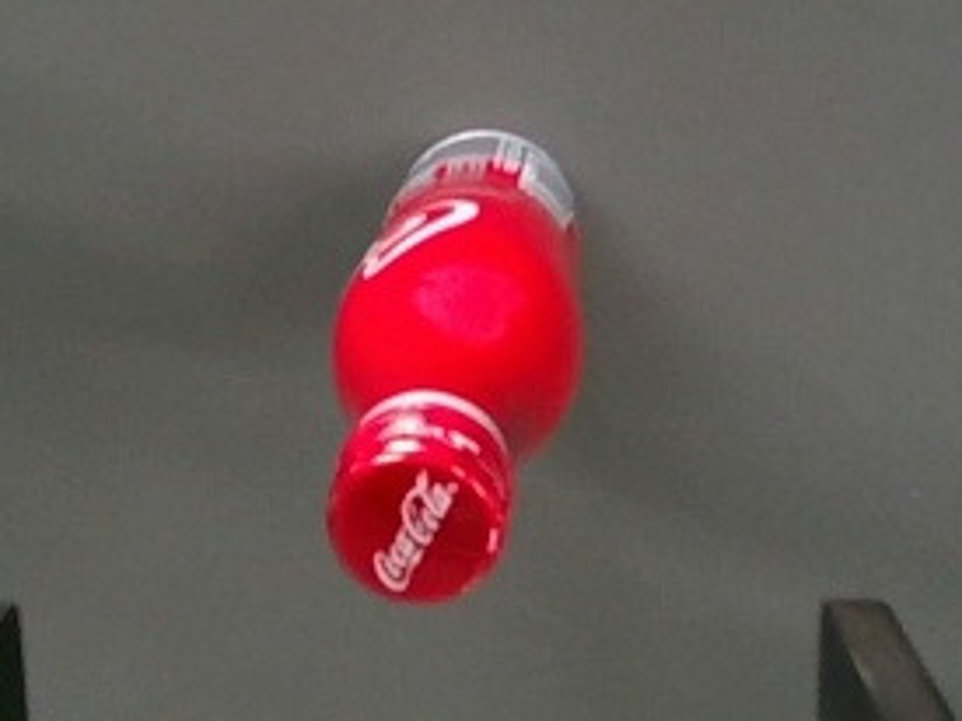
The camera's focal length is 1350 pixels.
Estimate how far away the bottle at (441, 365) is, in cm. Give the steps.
Real span: about 4.9 cm
Opposite edges: (336, 361), (574, 371)
Span in the image = sqrt((574 - 336)^2 + (371 - 361)^2) = 238 px
Depth = focal length * real span / span in the image = 1350 * 4.9 / 238 = 27.8 cm
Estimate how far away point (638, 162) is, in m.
0.38
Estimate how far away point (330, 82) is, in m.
0.38
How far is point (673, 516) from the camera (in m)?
0.40
